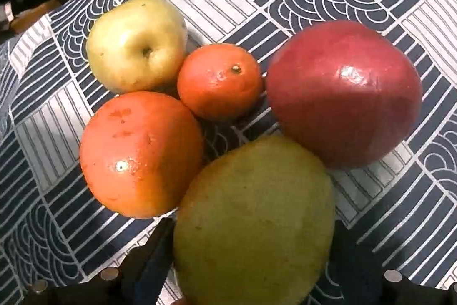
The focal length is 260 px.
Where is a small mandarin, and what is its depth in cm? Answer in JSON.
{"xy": [220, 81], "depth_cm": 12.1}
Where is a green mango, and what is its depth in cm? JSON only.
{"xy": [254, 227], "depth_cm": 8.2}
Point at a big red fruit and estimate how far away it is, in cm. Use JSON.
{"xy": [345, 93], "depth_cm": 8.8}
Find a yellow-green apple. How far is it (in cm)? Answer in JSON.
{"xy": [137, 43], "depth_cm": 10.7}
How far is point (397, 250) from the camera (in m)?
0.124
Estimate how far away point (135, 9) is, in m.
0.107
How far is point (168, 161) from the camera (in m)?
0.107
